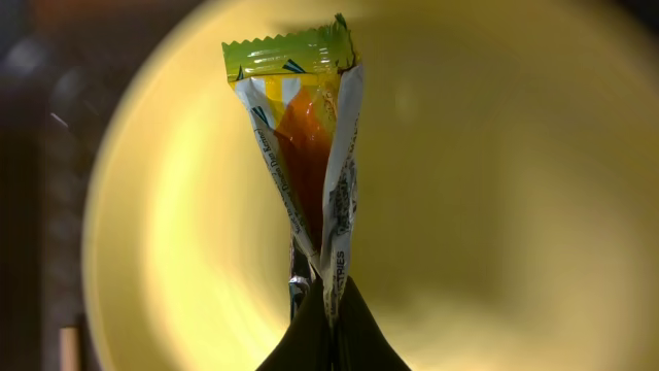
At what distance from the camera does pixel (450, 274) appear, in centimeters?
11.5 cm
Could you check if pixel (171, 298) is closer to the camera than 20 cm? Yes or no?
yes
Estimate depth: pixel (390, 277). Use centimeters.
11.9 cm
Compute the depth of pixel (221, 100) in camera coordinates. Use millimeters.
125 mm
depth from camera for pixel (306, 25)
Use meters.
0.115 m
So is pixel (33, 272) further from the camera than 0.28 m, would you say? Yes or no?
no
